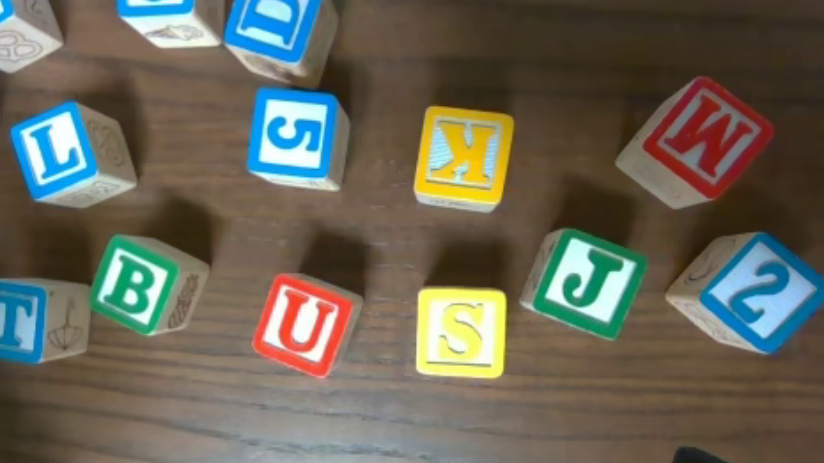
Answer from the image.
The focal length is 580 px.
the yellow cube at pixel 461,314 width: 2.9 centimeters
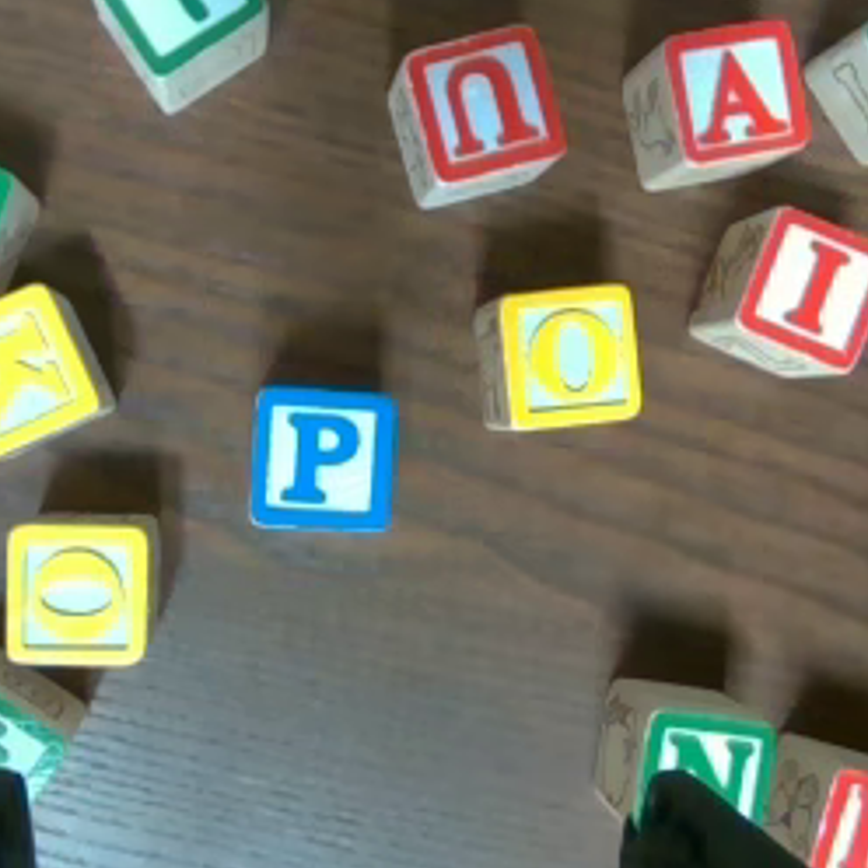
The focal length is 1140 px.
the yellow-topped end cube at pixel 78,586 width: 3.1 centimeters
